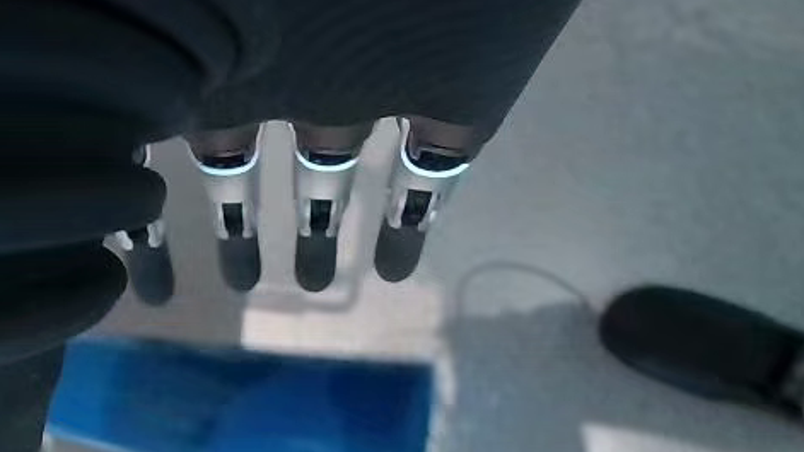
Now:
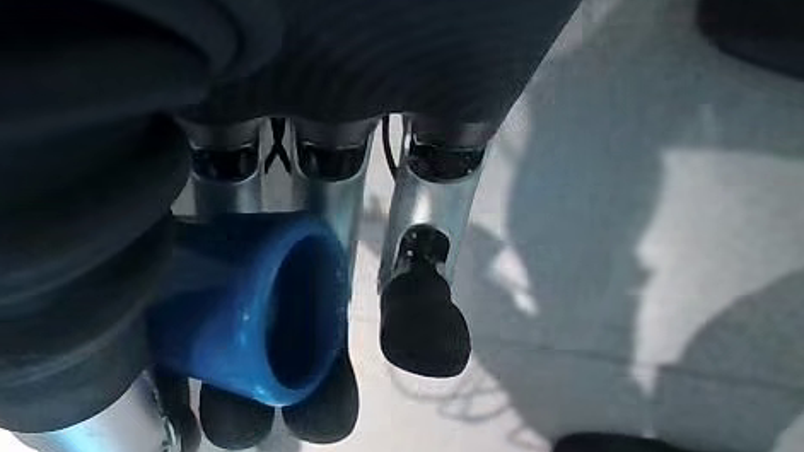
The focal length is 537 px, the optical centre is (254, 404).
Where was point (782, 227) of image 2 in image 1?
out of view
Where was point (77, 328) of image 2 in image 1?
on the gripper
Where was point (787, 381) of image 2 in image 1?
out of view
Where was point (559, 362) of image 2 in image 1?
out of view
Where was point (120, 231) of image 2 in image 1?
on the gripper
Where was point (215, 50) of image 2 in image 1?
on the gripper
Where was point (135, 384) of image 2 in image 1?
on the gripper
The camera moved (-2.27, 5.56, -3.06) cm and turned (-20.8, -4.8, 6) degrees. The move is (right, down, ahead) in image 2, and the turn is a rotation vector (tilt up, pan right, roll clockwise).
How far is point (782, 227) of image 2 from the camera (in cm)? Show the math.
In image 1: out of view, so can't triangulate
Estimated depth ≈ 44.0 cm
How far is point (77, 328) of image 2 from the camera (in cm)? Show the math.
In image 1: it moves with the camera, so can't triangulate
Estimated depth ≈ 6.7 cm
